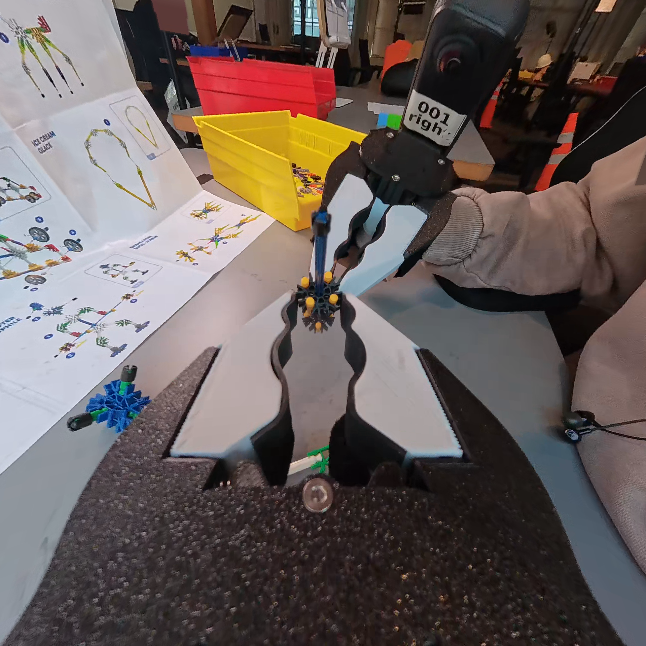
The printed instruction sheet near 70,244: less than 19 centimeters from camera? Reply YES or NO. NO
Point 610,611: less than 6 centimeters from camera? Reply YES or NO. NO
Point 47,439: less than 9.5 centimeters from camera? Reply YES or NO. NO
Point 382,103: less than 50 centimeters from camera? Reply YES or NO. NO
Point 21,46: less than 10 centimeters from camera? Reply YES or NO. NO
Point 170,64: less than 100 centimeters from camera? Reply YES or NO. NO
